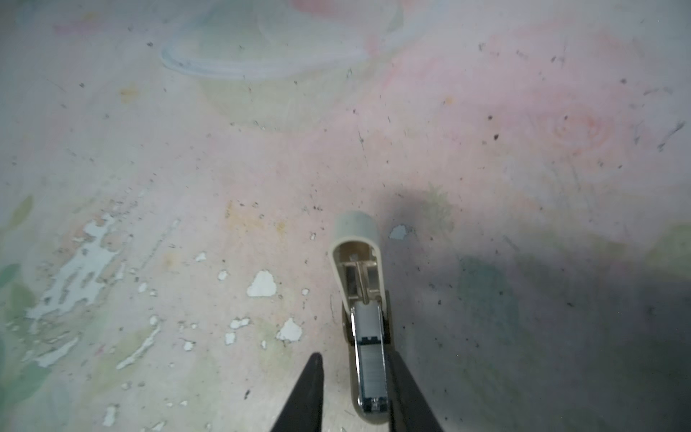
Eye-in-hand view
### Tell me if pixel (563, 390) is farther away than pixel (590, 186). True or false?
False.

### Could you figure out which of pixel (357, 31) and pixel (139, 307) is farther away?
Pixel (357, 31).

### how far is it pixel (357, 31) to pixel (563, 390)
285 mm.

